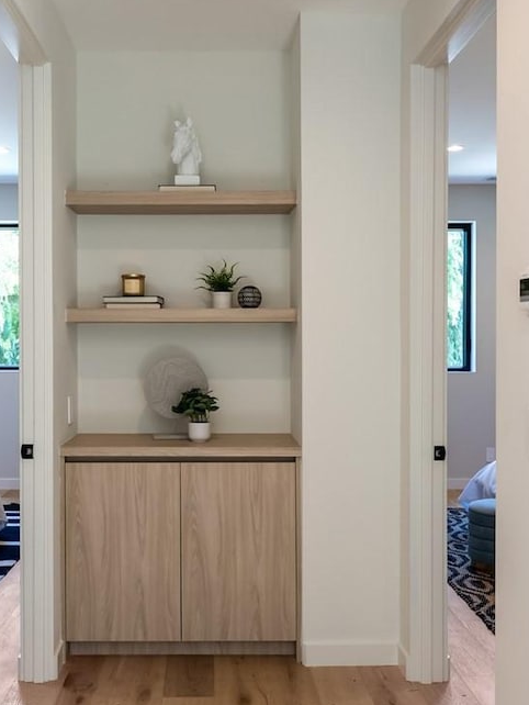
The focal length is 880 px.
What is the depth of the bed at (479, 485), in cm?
553.9
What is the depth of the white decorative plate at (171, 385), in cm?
392.0
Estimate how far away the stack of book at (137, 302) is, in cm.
373.0
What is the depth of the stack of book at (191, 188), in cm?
369.5
